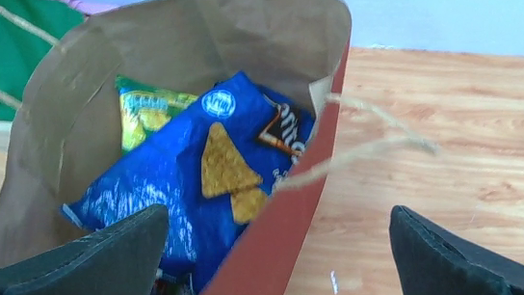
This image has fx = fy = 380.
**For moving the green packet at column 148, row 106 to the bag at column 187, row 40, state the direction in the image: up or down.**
up

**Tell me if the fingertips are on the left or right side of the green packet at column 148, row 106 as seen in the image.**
right

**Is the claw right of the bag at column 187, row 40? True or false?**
true

